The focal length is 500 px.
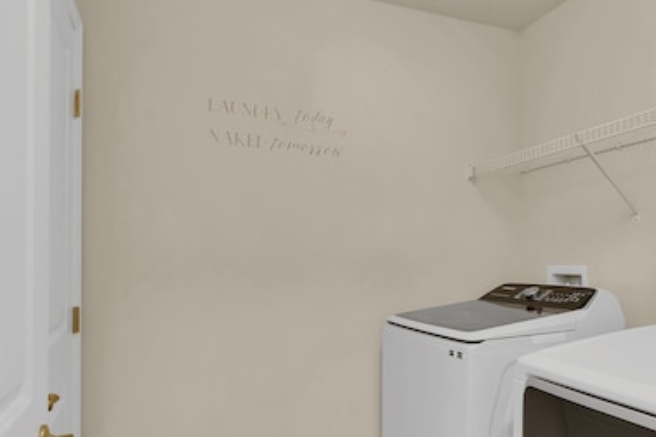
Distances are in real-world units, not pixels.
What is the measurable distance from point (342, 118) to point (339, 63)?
0.26 meters

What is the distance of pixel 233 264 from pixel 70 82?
2.95 ft

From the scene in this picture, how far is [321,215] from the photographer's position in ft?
7.55

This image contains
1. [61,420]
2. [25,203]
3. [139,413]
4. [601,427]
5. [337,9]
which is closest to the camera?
[25,203]

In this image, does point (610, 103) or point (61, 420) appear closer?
point (61, 420)

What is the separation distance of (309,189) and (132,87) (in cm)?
82

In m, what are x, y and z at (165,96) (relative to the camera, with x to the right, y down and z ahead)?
(-0.66, -0.49, 2.15)

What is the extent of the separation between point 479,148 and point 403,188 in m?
0.50

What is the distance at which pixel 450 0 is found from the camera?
2.44m

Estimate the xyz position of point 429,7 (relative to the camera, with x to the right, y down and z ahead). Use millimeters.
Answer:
(512, -1029, 2513)

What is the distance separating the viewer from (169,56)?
2.17m

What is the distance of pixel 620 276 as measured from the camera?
195 cm

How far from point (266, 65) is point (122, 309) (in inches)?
47.6

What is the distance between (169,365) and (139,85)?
1.15 meters

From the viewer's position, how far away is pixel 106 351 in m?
2.00

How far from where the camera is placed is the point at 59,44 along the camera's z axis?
175 cm

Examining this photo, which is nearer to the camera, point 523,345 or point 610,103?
point 523,345

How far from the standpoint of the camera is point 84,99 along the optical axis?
2052mm

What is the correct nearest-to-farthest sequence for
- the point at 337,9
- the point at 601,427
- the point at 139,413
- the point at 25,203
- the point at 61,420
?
the point at 25,203 → the point at 601,427 → the point at 61,420 → the point at 139,413 → the point at 337,9

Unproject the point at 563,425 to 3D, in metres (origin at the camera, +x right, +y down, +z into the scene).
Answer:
(0.60, 0.53, 1.18)

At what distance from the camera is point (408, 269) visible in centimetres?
240

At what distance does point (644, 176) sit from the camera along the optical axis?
6.20 feet

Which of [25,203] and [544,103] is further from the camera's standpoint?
[544,103]
